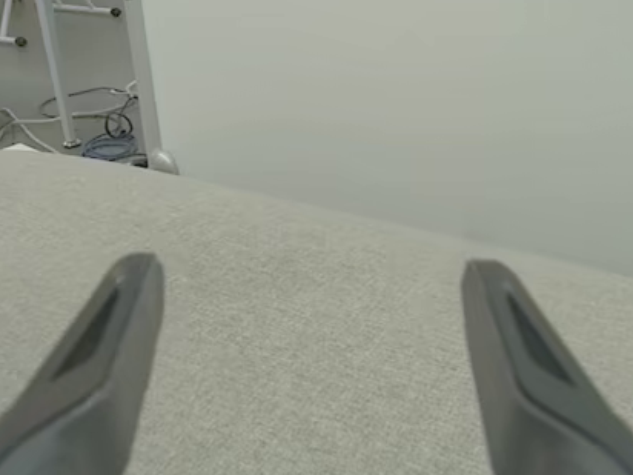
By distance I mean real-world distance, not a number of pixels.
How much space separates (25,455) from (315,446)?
0.230m

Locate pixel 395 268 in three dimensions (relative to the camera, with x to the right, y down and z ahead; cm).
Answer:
(4.4, 1.7, 42.0)

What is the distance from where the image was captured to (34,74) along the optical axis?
206.8 centimetres

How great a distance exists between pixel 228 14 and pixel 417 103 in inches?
8.67

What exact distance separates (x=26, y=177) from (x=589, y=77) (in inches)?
17.25

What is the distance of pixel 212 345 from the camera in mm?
353

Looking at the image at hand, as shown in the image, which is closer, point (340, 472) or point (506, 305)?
point (506, 305)

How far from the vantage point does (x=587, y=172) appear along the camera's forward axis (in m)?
0.623

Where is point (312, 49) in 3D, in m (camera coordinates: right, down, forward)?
(-0.004, -0.179, 0.715)

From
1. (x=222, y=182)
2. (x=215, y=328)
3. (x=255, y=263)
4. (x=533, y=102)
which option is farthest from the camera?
(x=222, y=182)

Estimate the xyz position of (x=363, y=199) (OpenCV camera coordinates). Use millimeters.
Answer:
(47, -38, 759)

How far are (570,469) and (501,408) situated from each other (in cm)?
1.3

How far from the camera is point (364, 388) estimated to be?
12.70 inches

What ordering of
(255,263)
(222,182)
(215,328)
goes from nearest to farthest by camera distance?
(215,328) → (255,263) → (222,182)

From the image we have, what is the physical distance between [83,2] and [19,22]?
37.0 centimetres

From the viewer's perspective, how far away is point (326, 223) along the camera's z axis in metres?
0.483

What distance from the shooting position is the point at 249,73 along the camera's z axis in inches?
30.23

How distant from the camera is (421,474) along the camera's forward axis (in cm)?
28.1

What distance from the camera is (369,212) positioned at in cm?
76.2

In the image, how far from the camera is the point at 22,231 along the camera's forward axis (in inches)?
18.29

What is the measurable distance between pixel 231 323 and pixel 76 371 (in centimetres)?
28.4

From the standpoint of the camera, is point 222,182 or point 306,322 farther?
point 222,182

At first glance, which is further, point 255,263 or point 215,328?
point 255,263
